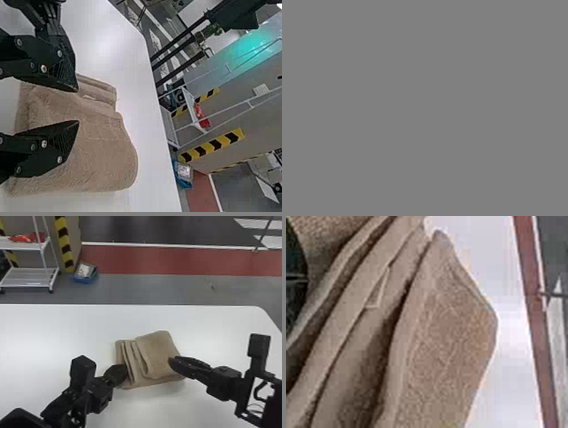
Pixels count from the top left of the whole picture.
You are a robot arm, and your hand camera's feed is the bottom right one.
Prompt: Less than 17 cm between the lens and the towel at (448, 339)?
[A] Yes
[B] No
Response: [B]

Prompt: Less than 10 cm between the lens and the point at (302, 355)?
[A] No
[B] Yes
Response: [A]

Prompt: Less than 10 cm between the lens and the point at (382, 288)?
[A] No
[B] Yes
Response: [A]

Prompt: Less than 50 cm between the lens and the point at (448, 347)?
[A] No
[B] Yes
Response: [B]

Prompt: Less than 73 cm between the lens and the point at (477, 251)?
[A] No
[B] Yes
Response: [B]

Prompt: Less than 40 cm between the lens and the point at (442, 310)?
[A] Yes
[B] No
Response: [A]

